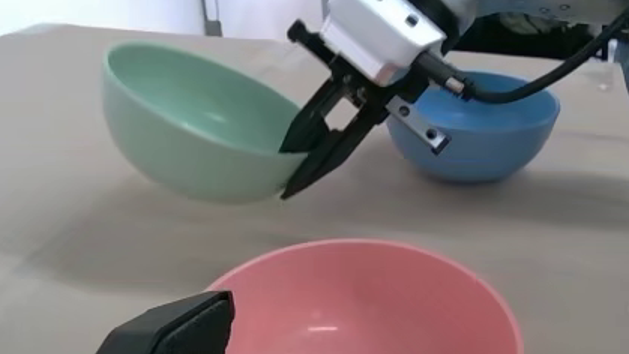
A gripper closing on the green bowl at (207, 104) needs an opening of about one hundred eleven millimetres.
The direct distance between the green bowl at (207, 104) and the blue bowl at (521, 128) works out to two hundred nineteen millimetres.
